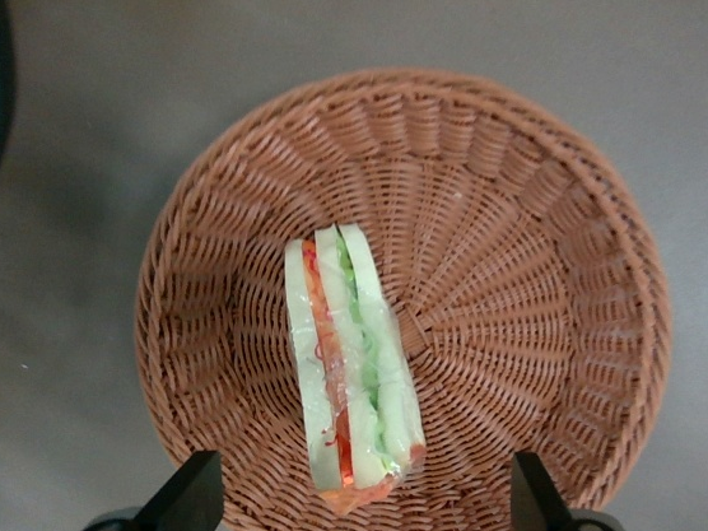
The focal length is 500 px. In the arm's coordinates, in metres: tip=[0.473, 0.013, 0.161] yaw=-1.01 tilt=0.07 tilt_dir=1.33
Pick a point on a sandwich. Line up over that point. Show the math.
Sandwich: at (352, 371)
Going straight down, the gripper lands at: (385, 405)
Error right in the image ≈ -0.016 m
Error up in the image ≈ 0.011 m
Image right, in the arm's axes = (cos(yaw), sin(yaw)) = (cos(-1.01), sin(-1.01)) = (0.532, -0.847)
Image up, in the arm's axes = (-sin(yaw), cos(yaw)) = (0.847, 0.532)
Move = error right × image right + error up × image up = -0.016 × (0.532, -0.847) + 0.011 × (0.847, 0.532) = (0.001, 0.019) m
Goal = tip + move = (0.473, 0.013) + (0.001, 0.019) = (0.474, 0.032) m
Length of the move = √(0.001² + 0.019²) = 0.019 m
Already lined up (within 0.02 m)? 0.019 < 0.02, so yes
